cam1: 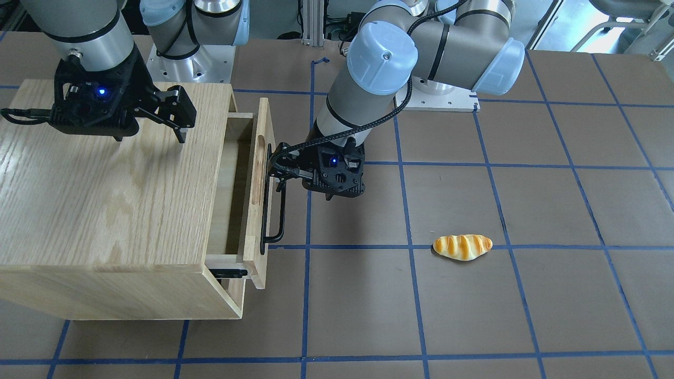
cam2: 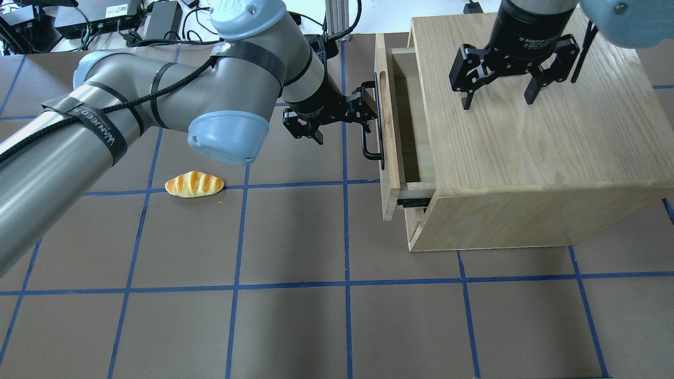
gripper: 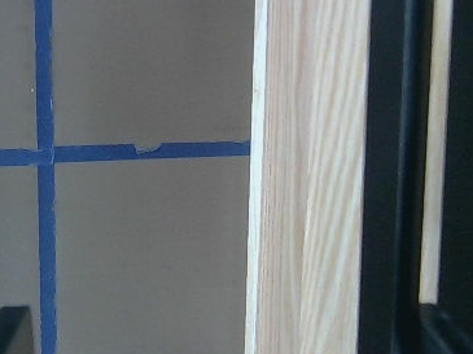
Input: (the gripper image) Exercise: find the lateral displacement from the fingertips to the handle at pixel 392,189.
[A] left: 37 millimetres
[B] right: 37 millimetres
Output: B
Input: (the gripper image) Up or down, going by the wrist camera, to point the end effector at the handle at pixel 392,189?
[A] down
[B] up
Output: B
